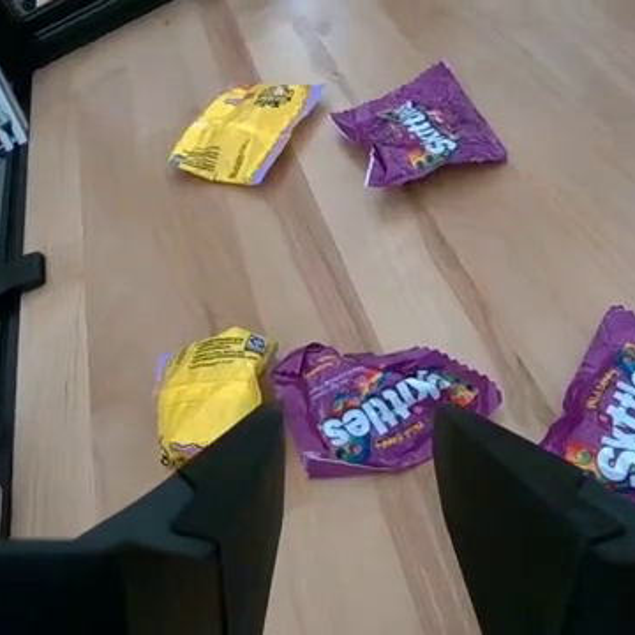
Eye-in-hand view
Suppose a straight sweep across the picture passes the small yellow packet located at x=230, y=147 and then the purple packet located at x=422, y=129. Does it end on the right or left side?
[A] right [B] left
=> [A]
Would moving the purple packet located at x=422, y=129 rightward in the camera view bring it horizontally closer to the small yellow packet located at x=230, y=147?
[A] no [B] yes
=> [A]
